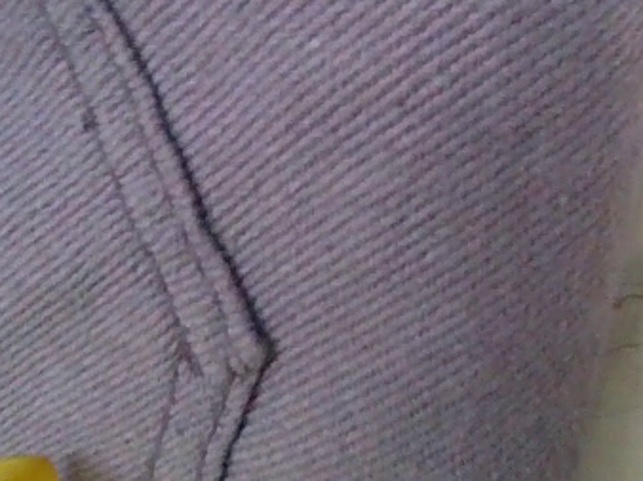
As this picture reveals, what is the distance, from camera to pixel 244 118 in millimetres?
80

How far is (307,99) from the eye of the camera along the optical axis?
75 mm

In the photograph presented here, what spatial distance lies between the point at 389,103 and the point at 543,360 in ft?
0.108

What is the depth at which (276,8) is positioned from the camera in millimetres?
75

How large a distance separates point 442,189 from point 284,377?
2.9 centimetres

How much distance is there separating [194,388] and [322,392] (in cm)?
1.7

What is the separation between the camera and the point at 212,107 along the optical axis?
0.270 feet

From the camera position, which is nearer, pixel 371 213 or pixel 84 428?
pixel 371 213

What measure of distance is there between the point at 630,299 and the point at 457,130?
0.031m

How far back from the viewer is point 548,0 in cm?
6.6

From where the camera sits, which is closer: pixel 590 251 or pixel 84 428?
pixel 590 251

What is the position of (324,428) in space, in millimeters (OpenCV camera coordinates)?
(1, 21, 86)

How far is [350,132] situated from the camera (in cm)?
7.5

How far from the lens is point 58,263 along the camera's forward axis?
9.3 centimetres

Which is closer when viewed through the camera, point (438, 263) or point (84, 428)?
point (438, 263)

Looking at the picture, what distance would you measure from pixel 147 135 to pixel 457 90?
36 mm

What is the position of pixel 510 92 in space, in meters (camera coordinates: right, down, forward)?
(0.018, -0.014, 0.068)

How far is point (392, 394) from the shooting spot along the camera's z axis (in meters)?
0.082

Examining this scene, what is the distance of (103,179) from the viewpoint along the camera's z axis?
0.088 m

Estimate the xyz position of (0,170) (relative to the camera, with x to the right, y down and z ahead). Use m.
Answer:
(-0.038, -0.008, 0.093)
